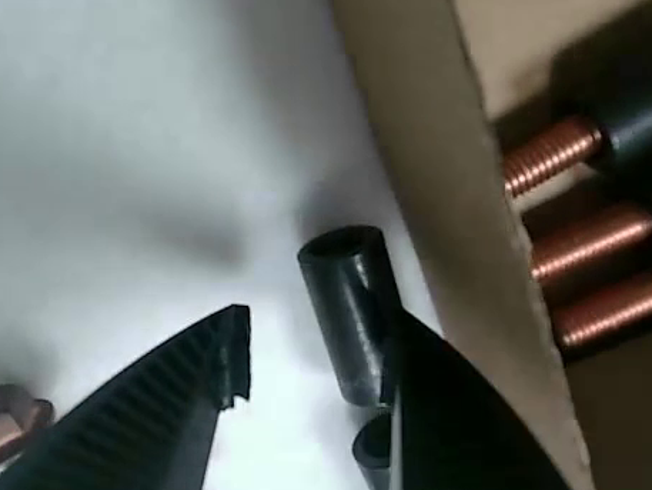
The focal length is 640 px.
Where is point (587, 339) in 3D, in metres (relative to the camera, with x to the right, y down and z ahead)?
(0.061, 0.022, 0.156)

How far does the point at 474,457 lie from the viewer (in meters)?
0.09

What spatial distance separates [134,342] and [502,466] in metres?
0.08

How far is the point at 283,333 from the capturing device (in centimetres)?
14.6

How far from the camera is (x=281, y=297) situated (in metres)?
0.14

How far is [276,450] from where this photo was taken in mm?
152

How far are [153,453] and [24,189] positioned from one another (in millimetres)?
63

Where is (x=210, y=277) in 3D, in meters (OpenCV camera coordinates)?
(-0.025, 0.007, 0.139)

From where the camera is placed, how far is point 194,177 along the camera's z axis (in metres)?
0.13

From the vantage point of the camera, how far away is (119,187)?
128mm

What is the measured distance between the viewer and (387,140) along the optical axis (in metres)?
0.14

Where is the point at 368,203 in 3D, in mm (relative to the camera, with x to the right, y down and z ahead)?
(9, -9, 144)

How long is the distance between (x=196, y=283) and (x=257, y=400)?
3.2cm

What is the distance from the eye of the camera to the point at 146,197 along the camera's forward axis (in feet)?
0.43

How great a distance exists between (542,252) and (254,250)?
6.5cm

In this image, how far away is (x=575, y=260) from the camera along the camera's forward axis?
15.0 cm

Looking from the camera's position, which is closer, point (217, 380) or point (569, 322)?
point (217, 380)

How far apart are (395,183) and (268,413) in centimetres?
6.1

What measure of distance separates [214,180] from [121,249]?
0.080 feet
